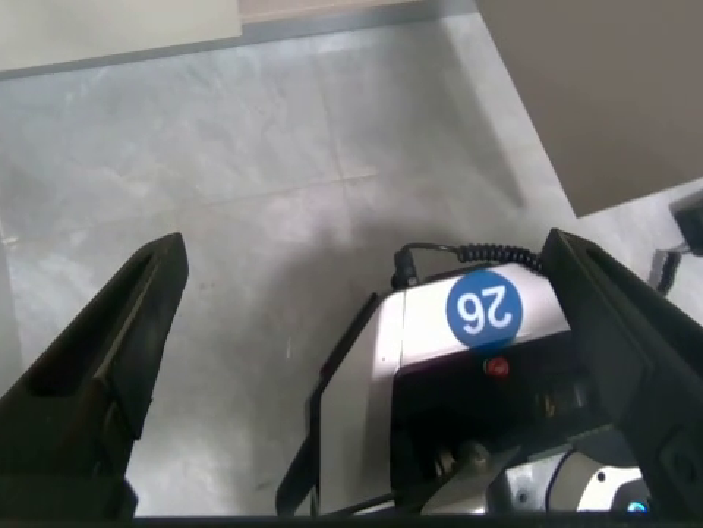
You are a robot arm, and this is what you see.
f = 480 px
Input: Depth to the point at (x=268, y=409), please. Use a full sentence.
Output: The point at (x=268, y=409) appears at a camera distance of 30.9 inches.
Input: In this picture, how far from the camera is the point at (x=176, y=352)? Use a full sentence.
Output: The distance between the lens and the point at (x=176, y=352) is 30.2 inches.
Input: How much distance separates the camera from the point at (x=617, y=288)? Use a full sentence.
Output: The distance between the lens and the point at (x=617, y=288) is 4.5 inches.
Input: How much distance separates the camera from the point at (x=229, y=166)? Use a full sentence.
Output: The point at (x=229, y=166) lies at roughly 32.0 inches from the camera.
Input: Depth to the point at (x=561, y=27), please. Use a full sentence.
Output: The point at (x=561, y=27) sits 28.3 inches from the camera.
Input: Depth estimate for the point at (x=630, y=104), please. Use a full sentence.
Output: The camera sees the point at (x=630, y=104) at a depth of 26.0 inches.
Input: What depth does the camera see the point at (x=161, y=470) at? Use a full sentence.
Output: Along the camera's viewing axis, the point at (x=161, y=470) is 29.5 inches out.
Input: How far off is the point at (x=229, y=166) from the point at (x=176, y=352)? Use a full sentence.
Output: From the point at (x=176, y=352) to the point at (x=229, y=166) it is 12.7 inches.
